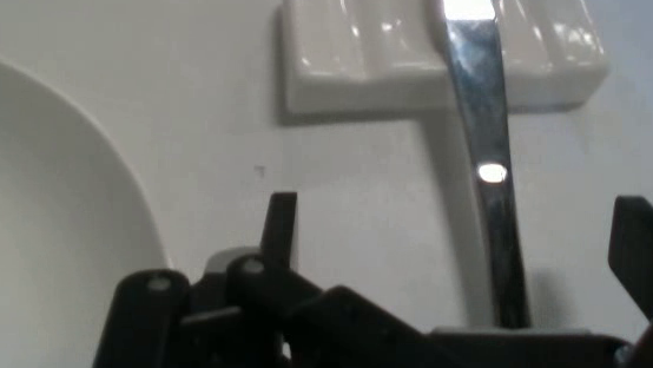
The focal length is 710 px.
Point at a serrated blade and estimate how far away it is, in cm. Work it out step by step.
Location: (474, 45)
Edges: (455, 90), (503, 85)
Apparent size = √((503 - 455)² + (90 - 85)²) = 48 px
Real size ≈ 1.5 cm
Depth = focal length × real size / apparent size = 710 × 1.5 / 48 = 22.2 cm
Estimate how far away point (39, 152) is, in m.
0.198
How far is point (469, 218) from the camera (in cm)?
21.9
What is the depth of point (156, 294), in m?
0.117
